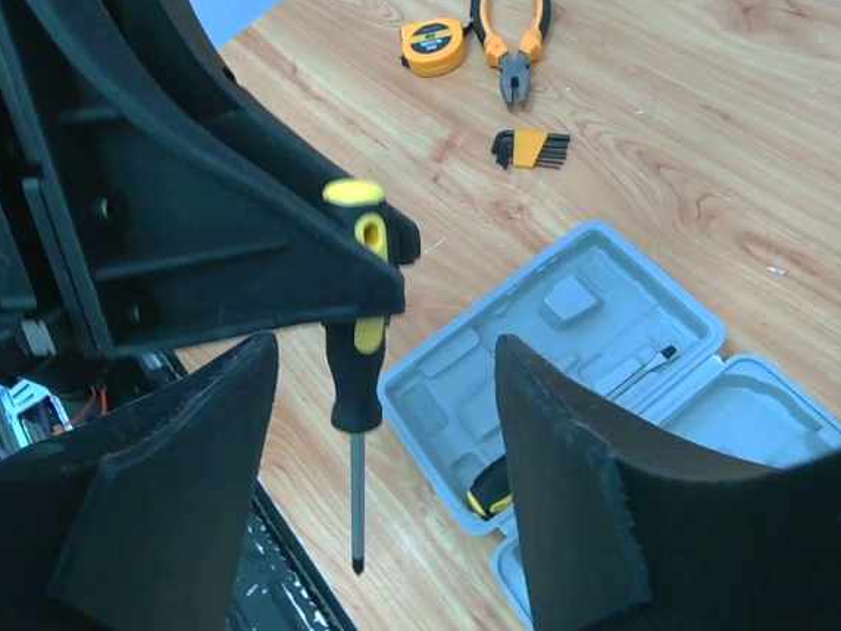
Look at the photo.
<question>Which side of the image would the pliers seen at column 516, row 68 move toward on its way to the yellow-and-black screwdriver seen at column 356, row 200, the left or the right?</question>
<answer>Left</answer>
<question>Would 90 cm of travel straight ahead put the fingertips further forward than the pliers seen at column 516, row 68?</question>
<answer>Yep</answer>
<question>To bring the tool case seen at column 591, row 303 to the yellow-and-black screwdriver seen at column 356, row 200, should the robot move it toward the left or the right side of the image?</question>
<answer>Left</answer>
<question>i need to know: does the tool case seen at column 591, row 303 go farther from the camera or closer to the camera when it's moved to the yellow-and-black screwdriver seen at column 356, row 200?</question>
<answer>Closer</answer>
